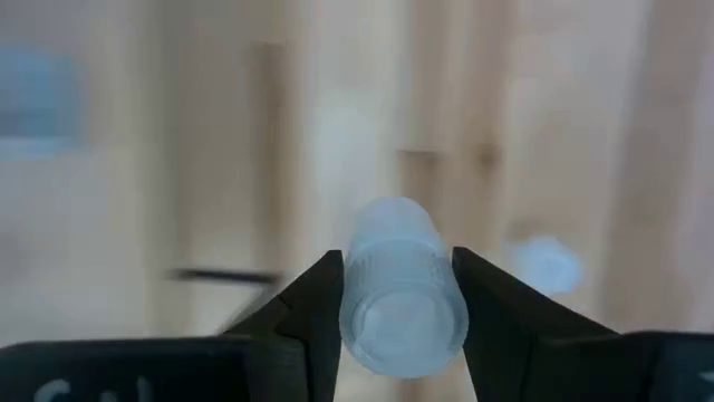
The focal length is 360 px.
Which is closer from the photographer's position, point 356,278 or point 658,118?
point 356,278

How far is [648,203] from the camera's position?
0.900 ft

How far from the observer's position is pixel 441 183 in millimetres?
295

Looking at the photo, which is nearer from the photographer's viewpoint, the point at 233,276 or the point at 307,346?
the point at 307,346

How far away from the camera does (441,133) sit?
28.8 cm

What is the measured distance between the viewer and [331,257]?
0.100m

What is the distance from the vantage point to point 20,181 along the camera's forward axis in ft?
1.168

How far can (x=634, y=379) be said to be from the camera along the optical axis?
0.041 meters

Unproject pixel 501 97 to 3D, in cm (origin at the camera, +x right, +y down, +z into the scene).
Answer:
(10.8, -8.3, 27.7)

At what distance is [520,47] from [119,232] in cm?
39.2

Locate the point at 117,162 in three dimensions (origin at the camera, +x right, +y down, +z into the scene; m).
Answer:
(-0.228, -0.040, 0.336)

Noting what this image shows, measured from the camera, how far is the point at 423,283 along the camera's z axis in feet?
0.296

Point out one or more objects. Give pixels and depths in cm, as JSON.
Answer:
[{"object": "small pale-blue medicine bottle", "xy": [402, 296], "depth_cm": 9.0}]

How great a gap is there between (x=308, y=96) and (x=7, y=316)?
0.409 m

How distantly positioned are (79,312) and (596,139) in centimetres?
51.0

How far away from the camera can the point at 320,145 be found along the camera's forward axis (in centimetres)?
30.5

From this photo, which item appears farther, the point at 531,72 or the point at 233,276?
the point at 233,276

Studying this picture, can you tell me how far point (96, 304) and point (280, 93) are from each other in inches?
11.49
